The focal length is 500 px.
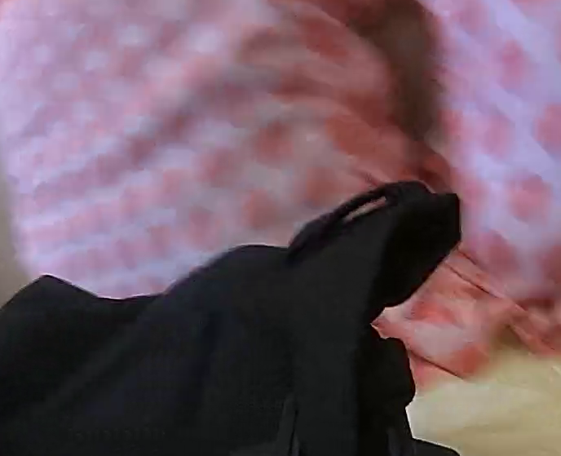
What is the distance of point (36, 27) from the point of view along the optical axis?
405mm

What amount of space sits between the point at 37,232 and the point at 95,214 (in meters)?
0.112

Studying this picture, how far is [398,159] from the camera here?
1.103 ft

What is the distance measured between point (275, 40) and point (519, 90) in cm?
15.7

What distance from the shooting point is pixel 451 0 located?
250mm

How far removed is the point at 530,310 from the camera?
0.810ft

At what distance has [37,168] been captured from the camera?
45.1 cm

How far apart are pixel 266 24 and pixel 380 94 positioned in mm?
93

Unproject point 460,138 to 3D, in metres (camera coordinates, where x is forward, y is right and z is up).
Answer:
(0.297, 0.111, 0.058)

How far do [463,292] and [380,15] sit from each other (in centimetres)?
20.9

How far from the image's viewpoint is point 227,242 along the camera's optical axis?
351mm

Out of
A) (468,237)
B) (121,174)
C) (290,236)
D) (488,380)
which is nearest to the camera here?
(488,380)

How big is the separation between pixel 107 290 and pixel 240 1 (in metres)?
0.275

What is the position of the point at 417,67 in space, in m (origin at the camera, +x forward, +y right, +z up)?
(0.349, 0.098, 0.121)

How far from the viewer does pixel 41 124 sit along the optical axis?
0.431m

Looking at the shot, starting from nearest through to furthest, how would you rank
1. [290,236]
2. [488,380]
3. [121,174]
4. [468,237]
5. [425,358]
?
[488,380], [425,358], [468,237], [290,236], [121,174]

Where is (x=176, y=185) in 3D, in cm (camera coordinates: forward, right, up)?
(36.2, -7.6, 3.2)

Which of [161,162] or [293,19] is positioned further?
[161,162]

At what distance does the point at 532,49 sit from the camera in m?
0.208

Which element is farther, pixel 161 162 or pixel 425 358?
pixel 161 162

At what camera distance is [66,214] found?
0.438m

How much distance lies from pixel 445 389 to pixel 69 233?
0.357 metres
